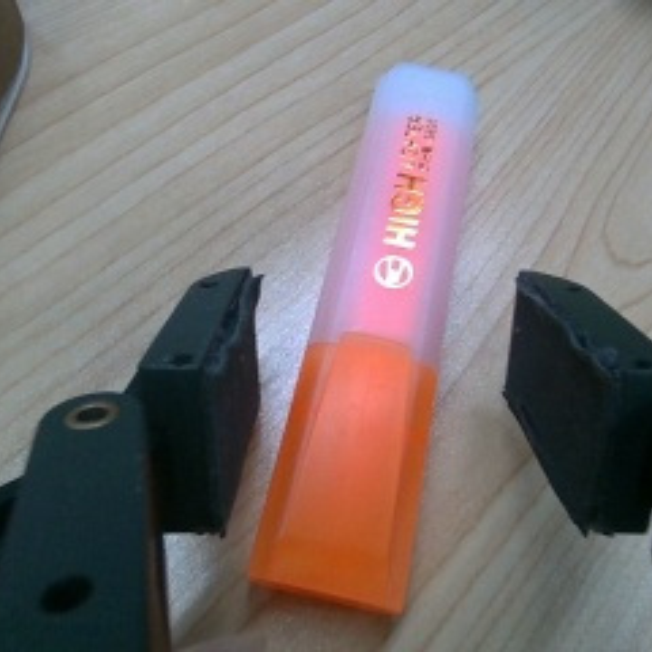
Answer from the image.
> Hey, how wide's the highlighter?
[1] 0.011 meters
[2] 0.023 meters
2
